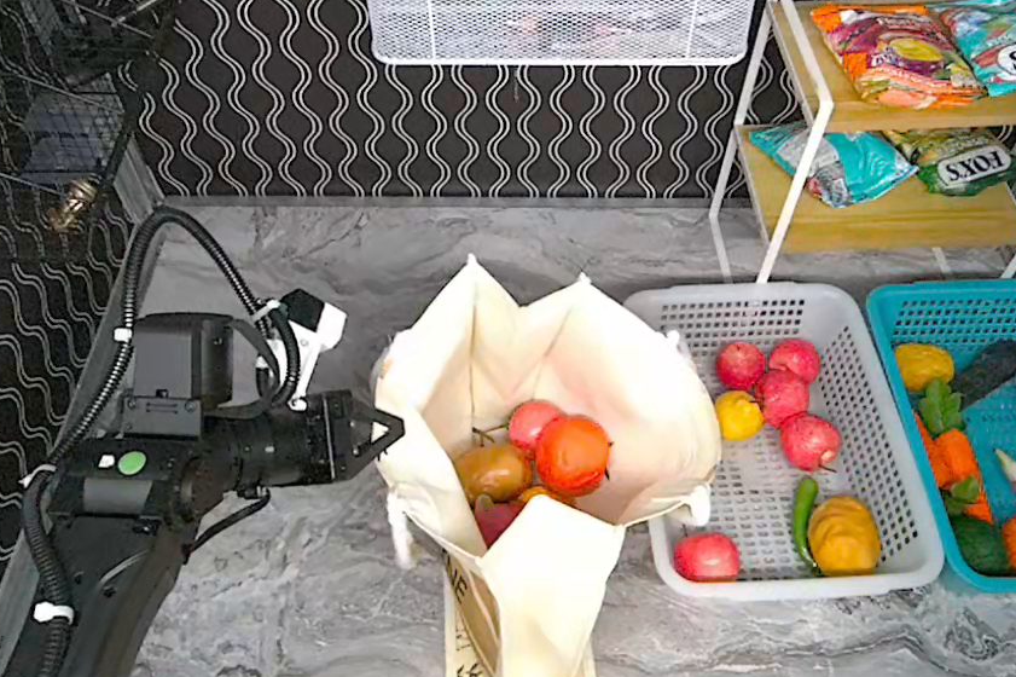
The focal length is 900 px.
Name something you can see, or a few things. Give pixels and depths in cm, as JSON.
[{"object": "teal snack bag", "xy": [836, 169], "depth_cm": 101.0}, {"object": "orange candy bag", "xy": [901, 56], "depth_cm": 83.2}, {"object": "dark green cucumber", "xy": [983, 371], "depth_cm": 102.1}]
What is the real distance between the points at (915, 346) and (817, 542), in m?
0.285
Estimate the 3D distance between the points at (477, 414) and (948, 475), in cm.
50.4
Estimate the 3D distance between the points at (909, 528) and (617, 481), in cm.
27.5
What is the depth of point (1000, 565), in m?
0.860
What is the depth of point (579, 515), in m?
0.647
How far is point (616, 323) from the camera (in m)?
0.793
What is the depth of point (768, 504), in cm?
95.3
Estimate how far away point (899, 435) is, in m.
0.891
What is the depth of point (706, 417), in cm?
76.7
